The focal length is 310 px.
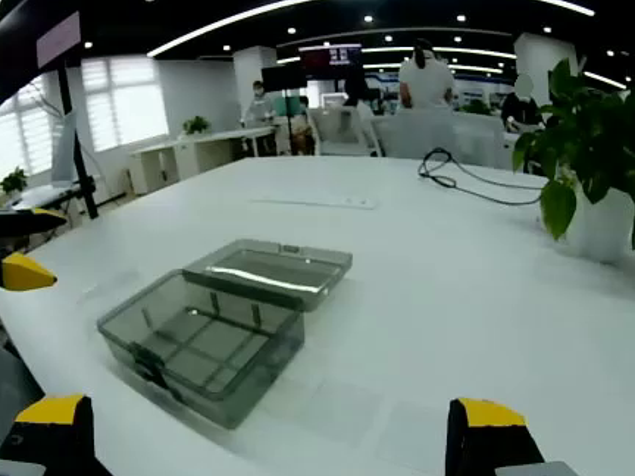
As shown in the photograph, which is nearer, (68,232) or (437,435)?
(437,435)

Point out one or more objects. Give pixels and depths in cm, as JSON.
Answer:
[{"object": "box", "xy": [200, 337], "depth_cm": 27.9}]

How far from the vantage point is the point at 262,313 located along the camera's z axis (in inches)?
11.03

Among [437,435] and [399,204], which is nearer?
[437,435]

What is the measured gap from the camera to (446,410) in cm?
19.0

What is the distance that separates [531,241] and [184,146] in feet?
13.437

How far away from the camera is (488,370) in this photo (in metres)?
0.219

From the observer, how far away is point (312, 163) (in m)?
1.105

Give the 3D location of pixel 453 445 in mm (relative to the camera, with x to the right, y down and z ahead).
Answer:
(48, 66, 78)

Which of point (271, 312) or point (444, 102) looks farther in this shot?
point (444, 102)

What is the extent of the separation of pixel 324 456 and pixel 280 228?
40.9 centimetres

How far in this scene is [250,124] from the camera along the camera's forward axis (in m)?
4.316

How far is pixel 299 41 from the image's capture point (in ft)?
17.698

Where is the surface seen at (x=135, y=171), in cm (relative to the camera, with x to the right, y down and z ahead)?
(-286.3, -114.2, 430.8)

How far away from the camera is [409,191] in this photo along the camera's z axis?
0.710 metres

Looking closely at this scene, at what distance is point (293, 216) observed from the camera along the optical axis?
58.8 centimetres

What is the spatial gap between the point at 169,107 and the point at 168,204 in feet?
17.317

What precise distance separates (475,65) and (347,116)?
5.023 meters
